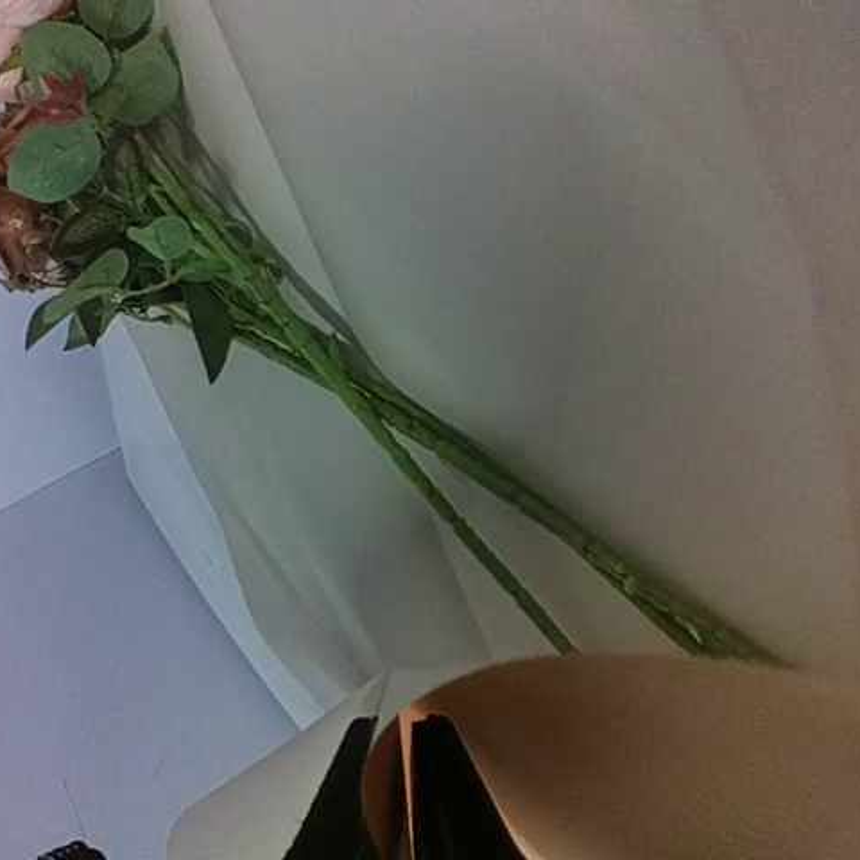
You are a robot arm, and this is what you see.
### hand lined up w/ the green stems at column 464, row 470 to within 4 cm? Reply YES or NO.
YES.

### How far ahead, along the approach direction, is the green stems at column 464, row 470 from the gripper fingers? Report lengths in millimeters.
83 mm.

